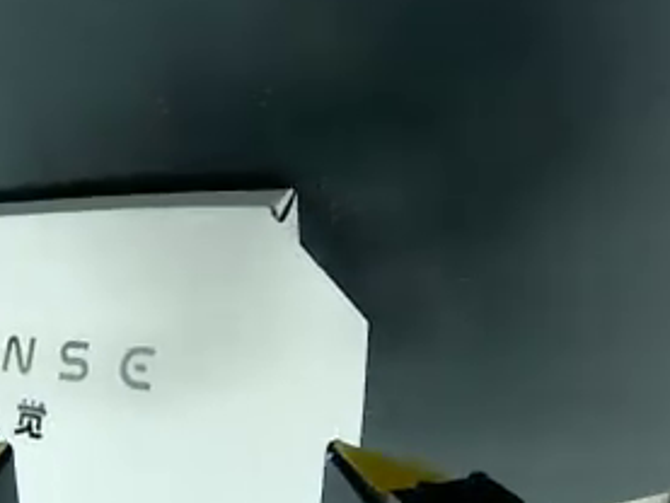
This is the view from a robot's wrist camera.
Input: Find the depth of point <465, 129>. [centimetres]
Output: About 20.3 centimetres from the camera.
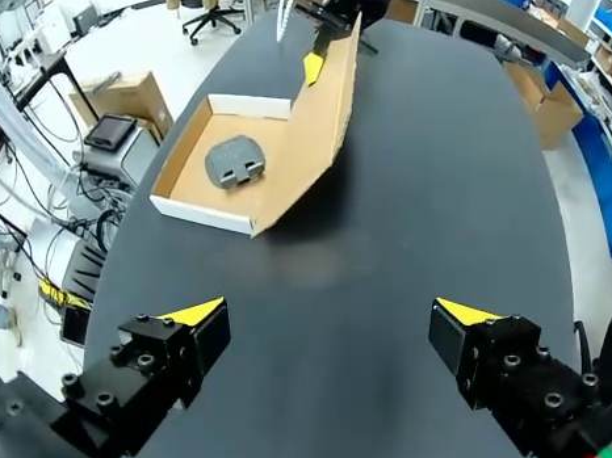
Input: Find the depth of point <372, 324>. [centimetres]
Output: About 28.3 centimetres from the camera.
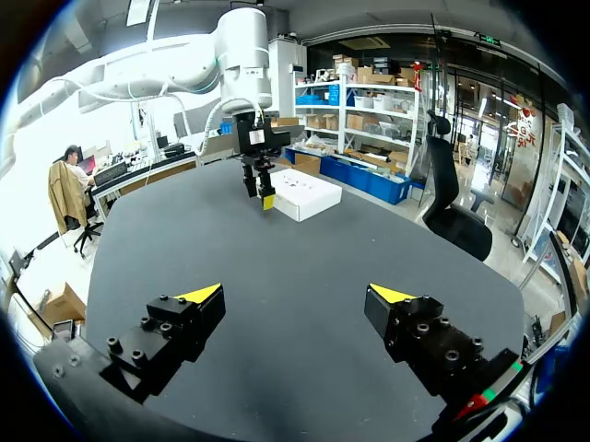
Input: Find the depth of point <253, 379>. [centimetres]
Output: About 14.8 centimetres from the camera.
